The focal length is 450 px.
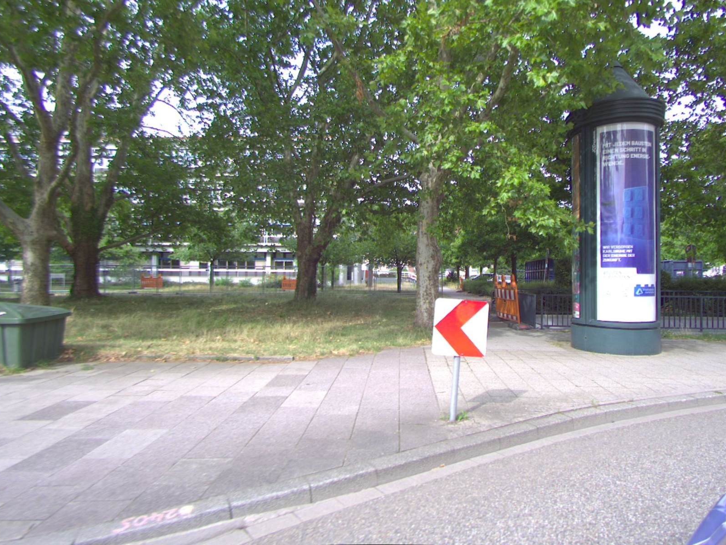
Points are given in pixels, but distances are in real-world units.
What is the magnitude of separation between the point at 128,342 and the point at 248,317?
5985mm

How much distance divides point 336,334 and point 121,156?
17.2m

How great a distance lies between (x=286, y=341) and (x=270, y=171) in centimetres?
699

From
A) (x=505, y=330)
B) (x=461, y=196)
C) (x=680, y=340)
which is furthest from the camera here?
(x=461, y=196)

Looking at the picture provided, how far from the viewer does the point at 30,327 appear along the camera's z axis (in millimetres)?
6403

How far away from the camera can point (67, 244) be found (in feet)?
66.0

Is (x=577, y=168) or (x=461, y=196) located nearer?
(x=577, y=168)

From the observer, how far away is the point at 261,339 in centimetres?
888

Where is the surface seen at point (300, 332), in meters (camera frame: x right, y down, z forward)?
(-1.30, 1.22, 9.55)

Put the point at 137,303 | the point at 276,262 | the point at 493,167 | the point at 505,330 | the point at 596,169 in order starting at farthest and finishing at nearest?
the point at 276,262
the point at 137,303
the point at 505,330
the point at 596,169
the point at 493,167

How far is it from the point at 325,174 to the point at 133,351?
794 cm

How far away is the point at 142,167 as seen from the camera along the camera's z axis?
2296cm

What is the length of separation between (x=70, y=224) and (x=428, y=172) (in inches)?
742

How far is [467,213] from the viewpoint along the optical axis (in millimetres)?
21975

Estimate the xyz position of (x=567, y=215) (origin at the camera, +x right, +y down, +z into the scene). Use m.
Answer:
(3.38, -0.90, 7.29)

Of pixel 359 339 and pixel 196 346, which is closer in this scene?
pixel 196 346

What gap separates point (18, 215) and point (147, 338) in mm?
5548

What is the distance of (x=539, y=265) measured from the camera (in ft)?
116

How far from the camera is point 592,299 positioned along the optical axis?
8.05 metres

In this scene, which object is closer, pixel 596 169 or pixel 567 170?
pixel 596 169

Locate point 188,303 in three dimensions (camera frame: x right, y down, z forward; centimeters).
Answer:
(-768, 129, 2018)

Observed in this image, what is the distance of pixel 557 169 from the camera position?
32.4 ft

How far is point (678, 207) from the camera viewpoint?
15542mm
